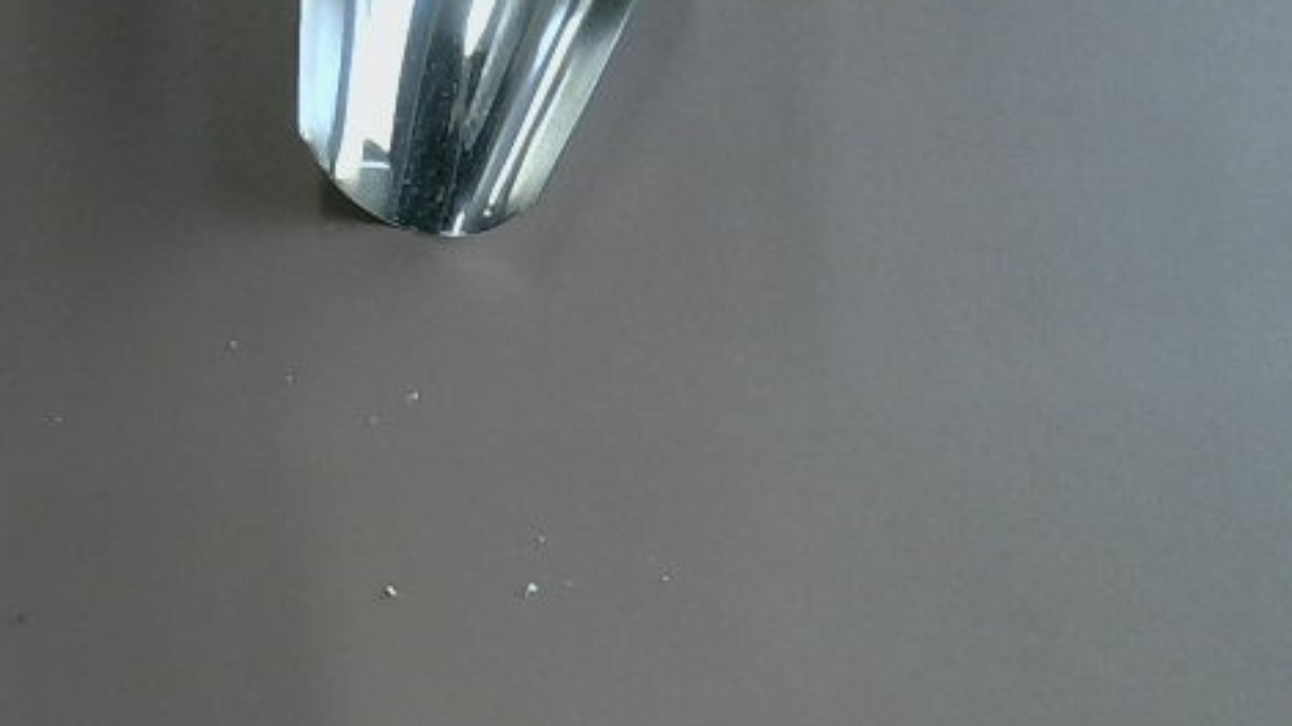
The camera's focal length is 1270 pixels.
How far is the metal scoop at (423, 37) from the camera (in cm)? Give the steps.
Actual size ≈ 8.4 cm
Endpoints: (298, 37), (619, 37)
Apparent size = 619 − 298 = 321 px
Distance = focal length × actual size / apparent size = 1270 × 8.4 / 321 = 33.2 cm
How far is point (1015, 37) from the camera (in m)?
0.356
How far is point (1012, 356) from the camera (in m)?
0.356
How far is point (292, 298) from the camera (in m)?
0.361
